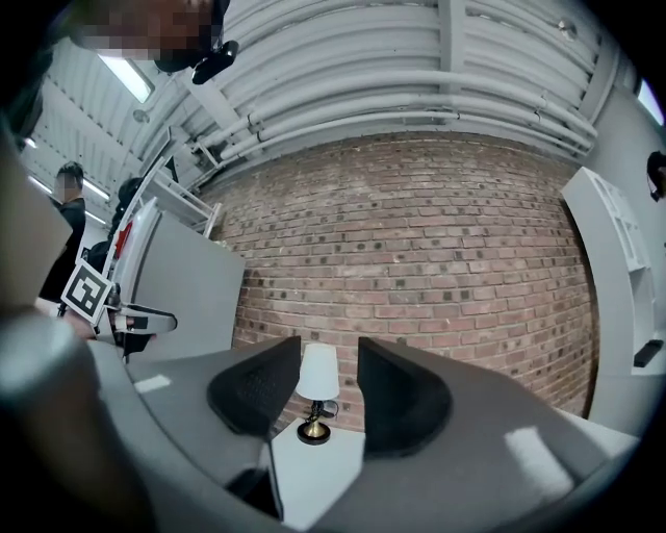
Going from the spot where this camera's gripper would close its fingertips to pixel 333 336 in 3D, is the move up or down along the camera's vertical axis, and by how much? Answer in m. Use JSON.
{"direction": "down", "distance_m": 0.265}

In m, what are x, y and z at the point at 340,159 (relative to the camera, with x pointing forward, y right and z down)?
(0.983, 0.075, -0.701)

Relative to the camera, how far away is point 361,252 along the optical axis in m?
0.720

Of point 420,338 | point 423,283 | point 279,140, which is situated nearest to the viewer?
point 420,338

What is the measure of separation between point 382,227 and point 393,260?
17.6cm

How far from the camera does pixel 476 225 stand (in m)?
0.591

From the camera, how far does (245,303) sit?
2.678ft

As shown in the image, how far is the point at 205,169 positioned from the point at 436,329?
7.803ft

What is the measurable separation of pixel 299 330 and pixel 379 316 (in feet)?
1.177

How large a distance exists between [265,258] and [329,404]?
0.790 metres

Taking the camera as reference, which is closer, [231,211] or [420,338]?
[420,338]

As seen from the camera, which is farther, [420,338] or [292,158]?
[292,158]

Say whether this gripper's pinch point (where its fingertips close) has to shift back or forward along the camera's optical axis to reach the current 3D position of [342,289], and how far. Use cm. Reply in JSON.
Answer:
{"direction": "forward", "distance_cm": 58.0}

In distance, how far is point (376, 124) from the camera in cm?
99.7

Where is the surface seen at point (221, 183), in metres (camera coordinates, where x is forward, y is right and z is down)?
(1.458, -1.211, -0.865)

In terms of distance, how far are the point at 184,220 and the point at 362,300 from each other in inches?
63.70

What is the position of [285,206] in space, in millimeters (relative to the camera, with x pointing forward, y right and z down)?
(971, -285, -352)

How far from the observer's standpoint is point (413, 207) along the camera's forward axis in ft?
2.350

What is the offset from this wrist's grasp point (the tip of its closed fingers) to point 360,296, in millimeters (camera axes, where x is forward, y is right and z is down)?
(549, 137, 95)

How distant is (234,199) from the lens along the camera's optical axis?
1218mm

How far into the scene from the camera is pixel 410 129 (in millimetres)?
922

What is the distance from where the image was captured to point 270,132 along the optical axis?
3.212ft

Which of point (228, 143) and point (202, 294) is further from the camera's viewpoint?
point (228, 143)

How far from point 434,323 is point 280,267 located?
76.5 centimetres

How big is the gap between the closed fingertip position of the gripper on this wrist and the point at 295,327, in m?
0.653

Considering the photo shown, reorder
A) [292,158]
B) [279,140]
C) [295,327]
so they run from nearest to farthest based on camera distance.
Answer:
[295,327] → [279,140] → [292,158]

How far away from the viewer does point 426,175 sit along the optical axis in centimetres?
75.6
